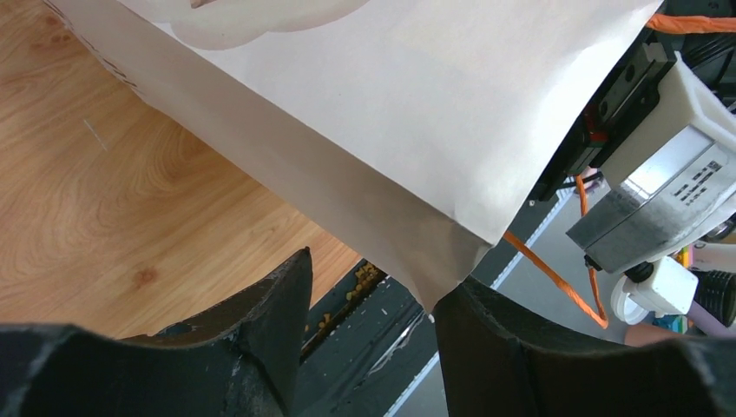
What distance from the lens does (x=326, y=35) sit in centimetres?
10.3

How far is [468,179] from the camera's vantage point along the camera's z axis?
0.091 meters

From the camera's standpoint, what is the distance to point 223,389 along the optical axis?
0.197 ft

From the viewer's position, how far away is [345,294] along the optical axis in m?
0.381

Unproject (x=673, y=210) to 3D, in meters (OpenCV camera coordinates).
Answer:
(0.090, 0.000, 0.112)

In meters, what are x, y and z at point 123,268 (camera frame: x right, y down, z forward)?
(-0.181, 0.041, 0.268)

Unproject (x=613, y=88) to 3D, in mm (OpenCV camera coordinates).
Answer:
(99, -51, 154)

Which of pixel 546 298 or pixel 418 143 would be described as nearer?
pixel 418 143

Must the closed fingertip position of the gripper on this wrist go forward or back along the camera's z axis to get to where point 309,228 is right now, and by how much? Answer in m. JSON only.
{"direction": "forward", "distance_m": 0.191}

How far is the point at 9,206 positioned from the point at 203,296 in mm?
134

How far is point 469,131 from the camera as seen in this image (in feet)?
0.309

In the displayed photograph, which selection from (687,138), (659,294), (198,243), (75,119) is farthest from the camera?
(198,243)

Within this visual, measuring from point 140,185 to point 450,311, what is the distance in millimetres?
253

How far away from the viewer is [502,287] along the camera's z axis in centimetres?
48.1

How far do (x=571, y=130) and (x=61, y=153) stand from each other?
30.8 centimetres

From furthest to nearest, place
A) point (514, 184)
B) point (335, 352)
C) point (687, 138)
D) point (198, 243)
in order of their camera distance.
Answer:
point (335, 352) → point (198, 243) → point (687, 138) → point (514, 184)

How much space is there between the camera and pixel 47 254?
245 mm

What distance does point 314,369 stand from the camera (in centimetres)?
35.3

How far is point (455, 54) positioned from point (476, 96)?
0.013 meters

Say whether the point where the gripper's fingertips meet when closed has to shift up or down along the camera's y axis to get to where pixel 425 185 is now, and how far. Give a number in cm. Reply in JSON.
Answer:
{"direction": "up", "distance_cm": 2.4}

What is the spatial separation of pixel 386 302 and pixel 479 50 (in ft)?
1.059

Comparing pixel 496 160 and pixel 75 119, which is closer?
pixel 496 160

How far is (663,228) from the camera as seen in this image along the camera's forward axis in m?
0.112

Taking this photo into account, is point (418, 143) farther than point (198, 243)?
No

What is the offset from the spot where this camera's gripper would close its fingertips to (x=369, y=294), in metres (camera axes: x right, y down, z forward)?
(-0.004, 0.066, 0.233)

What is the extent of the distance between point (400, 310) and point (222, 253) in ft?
0.634

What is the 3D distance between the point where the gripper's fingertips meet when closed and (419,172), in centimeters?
6.4
